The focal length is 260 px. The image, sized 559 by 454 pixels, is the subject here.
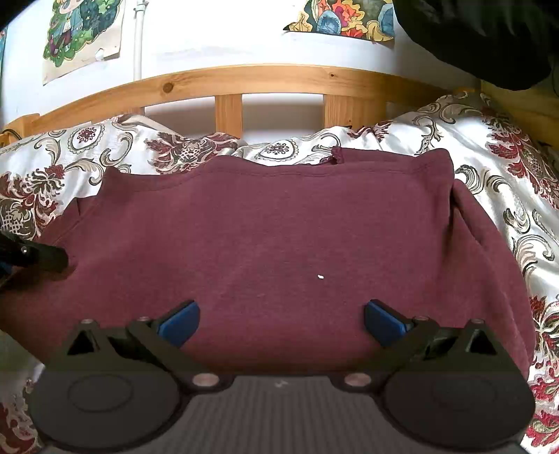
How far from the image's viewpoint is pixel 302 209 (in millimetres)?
206

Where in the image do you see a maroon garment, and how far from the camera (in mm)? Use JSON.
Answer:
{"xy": [279, 238], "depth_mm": 186}

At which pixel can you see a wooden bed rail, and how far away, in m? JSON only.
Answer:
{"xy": [265, 80], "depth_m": 0.376}

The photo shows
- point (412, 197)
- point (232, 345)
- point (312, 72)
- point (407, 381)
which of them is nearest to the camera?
point (407, 381)

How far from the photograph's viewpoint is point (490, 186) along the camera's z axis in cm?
20.8

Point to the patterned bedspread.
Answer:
(506, 167)

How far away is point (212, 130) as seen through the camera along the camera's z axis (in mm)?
427

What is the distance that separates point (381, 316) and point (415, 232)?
10.5 centimetres

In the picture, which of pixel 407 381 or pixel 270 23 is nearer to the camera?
pixel 407 381

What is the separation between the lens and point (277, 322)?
0.14m

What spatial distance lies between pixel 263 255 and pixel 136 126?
14.61 inches

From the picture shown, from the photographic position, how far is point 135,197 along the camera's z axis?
0.23 metres

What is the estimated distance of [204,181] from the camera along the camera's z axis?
0.24 metres

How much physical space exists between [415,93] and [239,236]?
0.45 meters

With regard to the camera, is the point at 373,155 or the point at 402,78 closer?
the point at 373,155

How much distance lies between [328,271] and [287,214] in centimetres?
6.2

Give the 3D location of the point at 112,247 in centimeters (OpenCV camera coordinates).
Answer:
(-14.1, 0.4, 18.3)

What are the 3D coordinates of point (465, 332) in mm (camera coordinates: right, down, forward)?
(66, 33, 73)

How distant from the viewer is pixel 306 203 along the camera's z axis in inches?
8.31

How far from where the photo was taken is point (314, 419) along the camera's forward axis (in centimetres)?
4.4
